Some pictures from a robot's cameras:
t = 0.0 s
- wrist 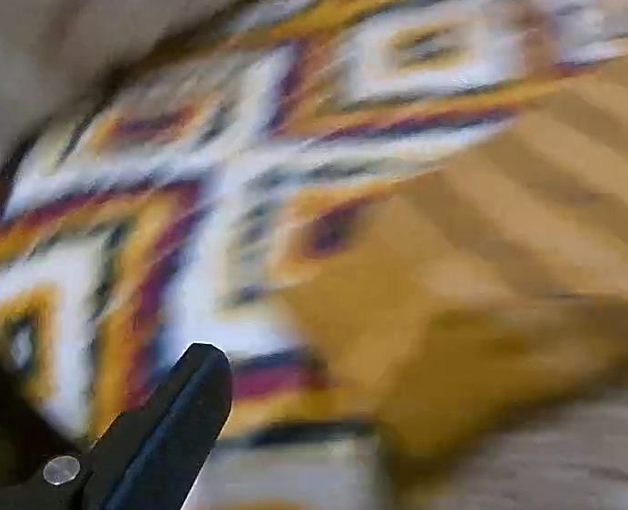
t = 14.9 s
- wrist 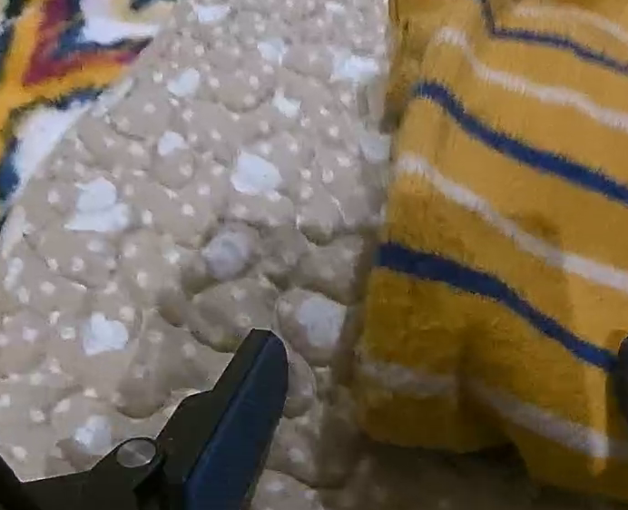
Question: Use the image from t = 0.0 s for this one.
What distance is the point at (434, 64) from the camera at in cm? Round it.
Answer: Looks like 27 centimetres.

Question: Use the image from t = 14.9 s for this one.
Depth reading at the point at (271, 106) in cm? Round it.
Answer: 17 centimetres from the camera.

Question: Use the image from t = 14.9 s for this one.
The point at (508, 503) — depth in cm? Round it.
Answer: Somewhere near 12 centimetres.

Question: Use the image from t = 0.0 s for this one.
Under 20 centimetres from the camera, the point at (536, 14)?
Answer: No

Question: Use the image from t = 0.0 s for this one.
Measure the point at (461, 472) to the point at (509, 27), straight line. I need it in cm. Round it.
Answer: I get 24 centimetres.

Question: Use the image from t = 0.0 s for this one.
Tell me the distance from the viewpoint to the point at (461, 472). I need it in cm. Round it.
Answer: Around 15 centimetres.

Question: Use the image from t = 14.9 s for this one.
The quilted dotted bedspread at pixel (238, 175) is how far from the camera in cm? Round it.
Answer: About 16 centimetres from the camera.

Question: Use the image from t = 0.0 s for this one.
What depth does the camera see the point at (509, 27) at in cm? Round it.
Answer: Maybe 28 centimetres.

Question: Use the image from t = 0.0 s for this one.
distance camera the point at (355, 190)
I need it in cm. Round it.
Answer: About 23 centimetres.

